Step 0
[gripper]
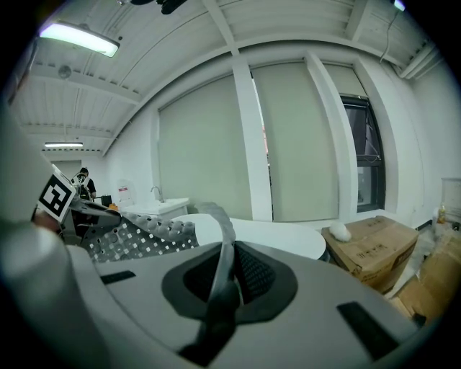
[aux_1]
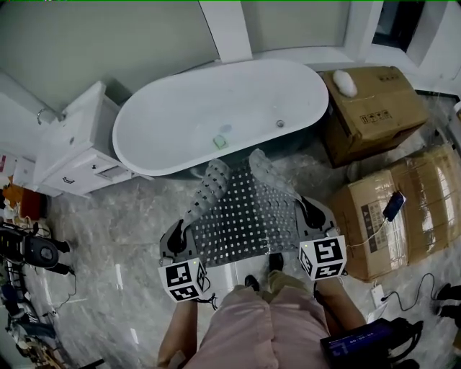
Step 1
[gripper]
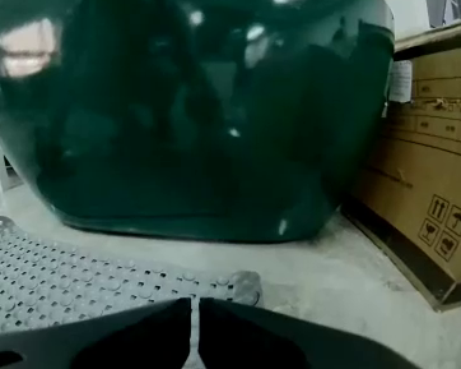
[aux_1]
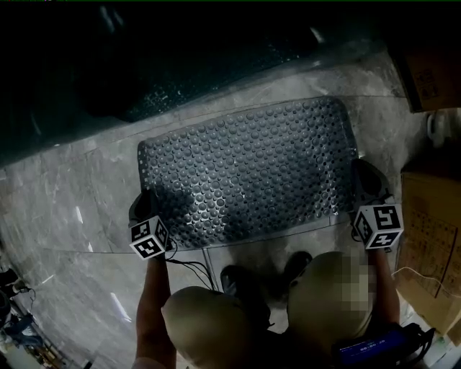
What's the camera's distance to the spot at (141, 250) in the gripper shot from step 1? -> The depth of the spot at (141, 250) in the gripper shot from step 1 is 1.2 feet.
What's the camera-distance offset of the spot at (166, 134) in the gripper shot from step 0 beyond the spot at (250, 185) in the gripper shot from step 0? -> The spot at (166, 134) in the gripper shot from step 0 is more remote from the camera than the spot at (250, 185) in the gripper shot from step 0 by 1.6 feet.
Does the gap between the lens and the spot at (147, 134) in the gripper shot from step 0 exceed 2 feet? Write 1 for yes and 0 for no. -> 1
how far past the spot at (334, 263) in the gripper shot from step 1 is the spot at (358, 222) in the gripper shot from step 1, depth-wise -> Behind the spot at (334, 263) in the gripper shot from step 1, at a greater camera distance, sits the spot at (358, 222) in the gripper shot from step 1, by 0.6 feet.
